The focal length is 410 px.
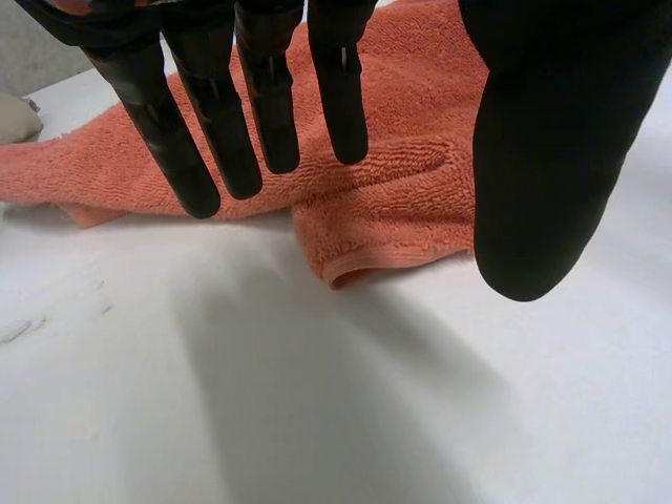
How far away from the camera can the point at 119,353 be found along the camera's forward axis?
21.1cm

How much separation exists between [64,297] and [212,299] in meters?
0.09

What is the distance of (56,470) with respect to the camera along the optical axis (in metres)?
0.18

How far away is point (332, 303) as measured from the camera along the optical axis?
0.697 feet

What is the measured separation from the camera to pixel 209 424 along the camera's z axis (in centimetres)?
18.1

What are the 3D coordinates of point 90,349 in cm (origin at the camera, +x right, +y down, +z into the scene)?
(-13.0, 4.9, 21.5)

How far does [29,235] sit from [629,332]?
1.210 ft

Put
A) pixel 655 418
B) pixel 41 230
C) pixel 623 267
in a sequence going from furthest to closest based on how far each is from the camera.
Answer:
pixel 41 230 → pixel 623 267 → pixel 655 418

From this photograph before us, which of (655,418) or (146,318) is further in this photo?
(146,318)

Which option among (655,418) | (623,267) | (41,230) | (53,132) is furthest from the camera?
(53,132)

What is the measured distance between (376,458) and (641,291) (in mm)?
147

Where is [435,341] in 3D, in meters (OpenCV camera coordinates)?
(0.045, 0.040, 0.190)

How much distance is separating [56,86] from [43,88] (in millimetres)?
30

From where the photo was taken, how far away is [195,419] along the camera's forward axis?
183mm

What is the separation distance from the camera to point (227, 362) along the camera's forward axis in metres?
0.20

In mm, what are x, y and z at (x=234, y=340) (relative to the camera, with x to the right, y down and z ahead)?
(-51, 43, 206)

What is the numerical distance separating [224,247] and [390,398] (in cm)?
13.7

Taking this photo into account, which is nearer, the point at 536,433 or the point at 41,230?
the point at 536,433

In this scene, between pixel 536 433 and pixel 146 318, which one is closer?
pixel 536 433

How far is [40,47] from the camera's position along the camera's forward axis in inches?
23.63

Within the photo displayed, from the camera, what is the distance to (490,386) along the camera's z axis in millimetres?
174

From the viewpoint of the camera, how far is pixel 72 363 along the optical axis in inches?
8.29

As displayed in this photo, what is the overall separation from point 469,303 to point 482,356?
2.8 cm
